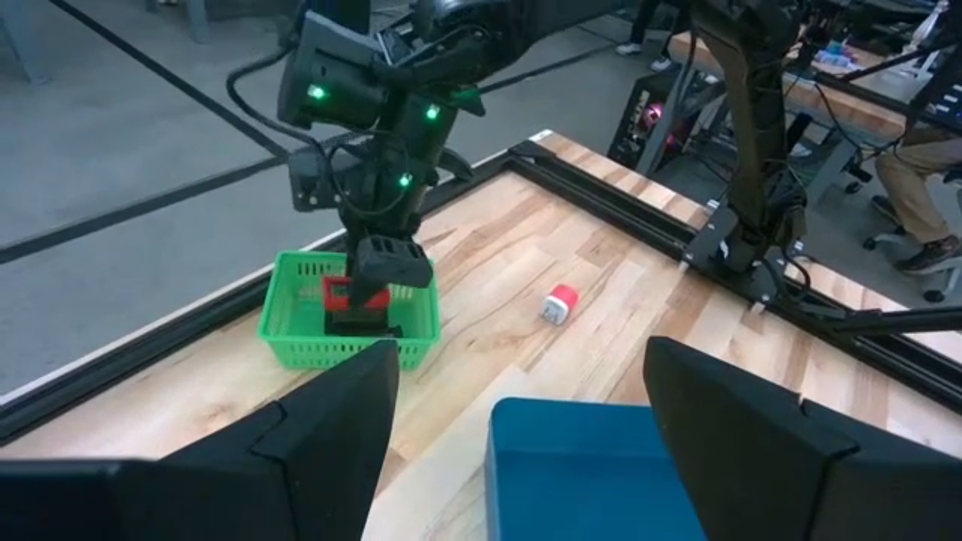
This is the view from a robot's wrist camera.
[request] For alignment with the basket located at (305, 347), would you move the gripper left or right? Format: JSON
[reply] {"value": "left"}
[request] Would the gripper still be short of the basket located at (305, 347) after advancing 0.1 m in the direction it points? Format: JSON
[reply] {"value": true}
